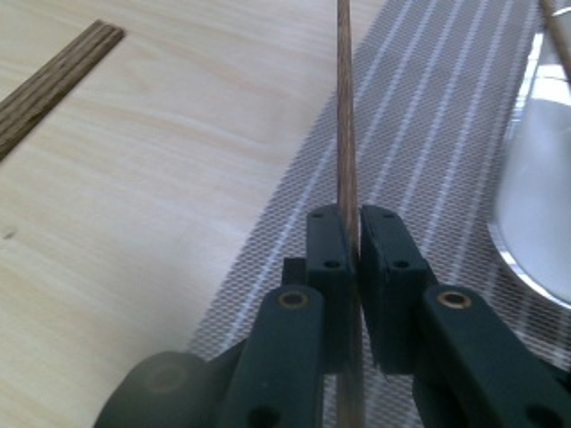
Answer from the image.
(1) What's the distance to pixel x=464, y=213 from the camera position? Round it. Say it as you would aloud.
Solution: six inches
(2) quick check: pixel x=484, y=32 or pixel x=54, y=387 closer to cam?
Solution: pixel x=54, y=387
(3) How far away does pixel x=329, y=50 sit from the point where this was shot? Round it. Say it as you would aloud.
Solution: eight inches
(4) Looking at this photo, would you say pixel x=516, y=134 is nearer to the camera than the tray at x=554, y=232?
Solution: no
(5) What's farther from the viewpoint: pixel x=115, y=86 or pixel x=24, y=341?
Solution: pixel x=115, y=86
(6) Distance from pixel x=24, y=341 to the tray at x=554, y=232? Round it. Say it as you would aloud.
Solution: eight inches
